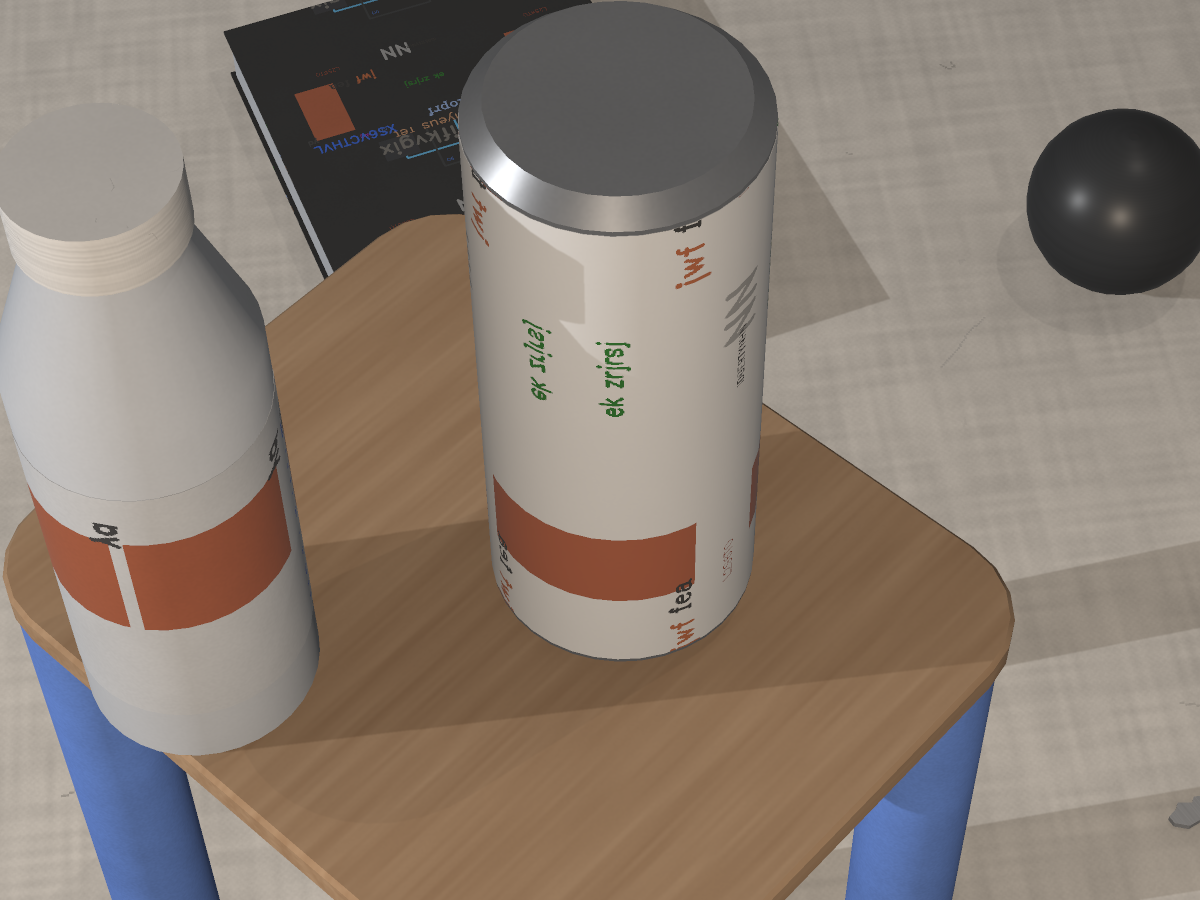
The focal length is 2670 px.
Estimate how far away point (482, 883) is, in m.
0.502
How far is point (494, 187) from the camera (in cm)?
43.2
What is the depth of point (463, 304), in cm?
58.8
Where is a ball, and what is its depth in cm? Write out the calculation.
Pixel: (1117, 201)
Edges: (1113, 109), (1113, 294)
Size in the image = 294 − 109 = 185 px
True size ≈ 5.7 cm
Depth = focal length × true size / size in the image = 2670 × 5.7 / 185 = 82.3 cm
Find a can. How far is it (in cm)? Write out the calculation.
Pixel: (620, 319)
Edges: (474, 331), (765, 331)
Size in the image = 765 − 474 = 291 px
True size ≈ 5.1 cm
Depth = focal length × true size / size in the image = 2670 × 5.1 / 291 = 46.8 cm
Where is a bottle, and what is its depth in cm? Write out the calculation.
Pixel: (151, 437)
Edges: (18, 452), (278, 404)
Size in the image = √((278 − 18)² + (452 − 404)²) = 264 px
True size ≈ 4.5 cm
Depth = focal length × true size / size in the image = 2670 × 4.5 / 264 = 45.5 cm
